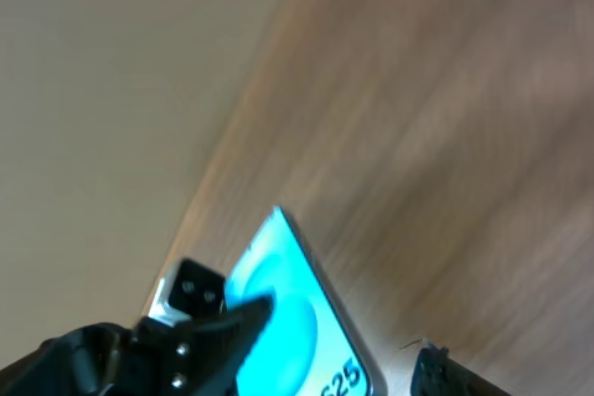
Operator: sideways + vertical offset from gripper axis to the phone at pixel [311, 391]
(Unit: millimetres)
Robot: right 26 millimetres, down 46 millimetres
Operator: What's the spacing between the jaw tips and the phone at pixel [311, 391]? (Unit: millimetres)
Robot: 63 millimetres
